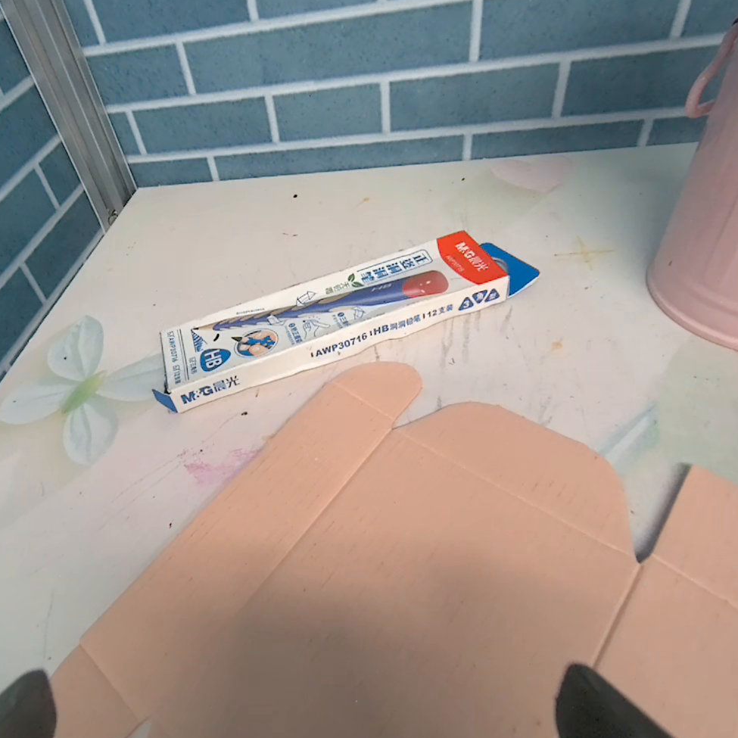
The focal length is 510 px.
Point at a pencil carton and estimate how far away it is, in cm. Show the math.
Location: (313, 324)
Opposite edges: (165, 373), (512, 256)
Size in the image = sqrt((512 - 165)^2 + (373 - 256)^2) = 366 px
Real size ≈ 20.4 cm
Depth = focal length * real size / size in the image = 510 * 20.4 / 366 = 28.4 cm
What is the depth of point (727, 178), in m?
0.204
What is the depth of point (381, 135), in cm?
41.8
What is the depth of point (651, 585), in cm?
17.5
